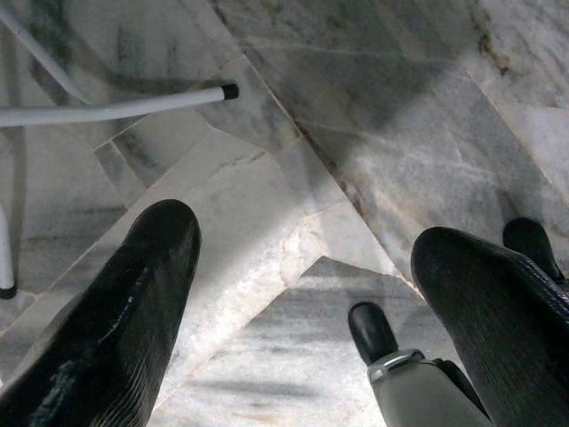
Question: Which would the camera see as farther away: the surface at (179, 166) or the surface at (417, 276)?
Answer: The surface at (179, 166)

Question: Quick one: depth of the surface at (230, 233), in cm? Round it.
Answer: Approx. 68 centimetres

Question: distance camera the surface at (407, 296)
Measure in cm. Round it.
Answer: Approx. 65 centimetres

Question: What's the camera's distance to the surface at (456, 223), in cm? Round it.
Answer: Approx. 66 centimetres

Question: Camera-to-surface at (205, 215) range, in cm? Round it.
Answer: Approx. 68 centimetres

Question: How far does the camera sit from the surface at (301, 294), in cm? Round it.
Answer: Approx. 66 centimetres

